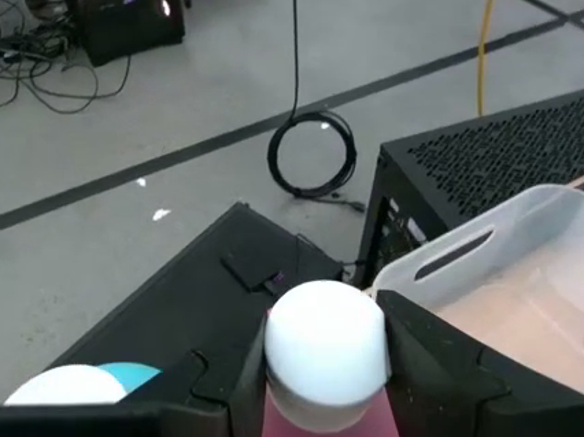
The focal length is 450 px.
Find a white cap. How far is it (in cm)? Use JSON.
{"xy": [325, 325], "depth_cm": 8.6}
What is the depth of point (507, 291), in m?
0.282
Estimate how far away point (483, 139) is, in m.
0.793
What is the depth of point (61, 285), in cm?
129.5
